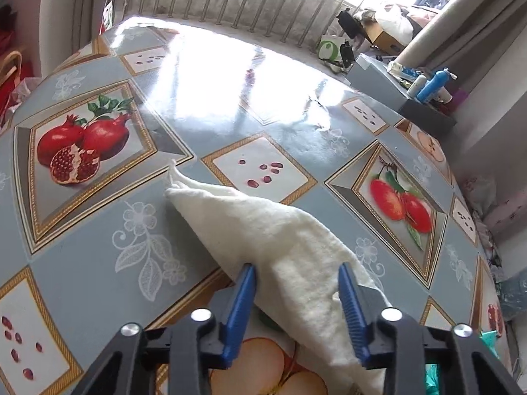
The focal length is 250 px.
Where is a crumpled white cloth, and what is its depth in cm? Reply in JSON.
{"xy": [281, 234], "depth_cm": 12.7}
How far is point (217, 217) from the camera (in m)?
0.122
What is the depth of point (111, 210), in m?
0.115
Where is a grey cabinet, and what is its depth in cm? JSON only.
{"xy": [397, 87], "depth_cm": 83.7}
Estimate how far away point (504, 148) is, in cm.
108.9
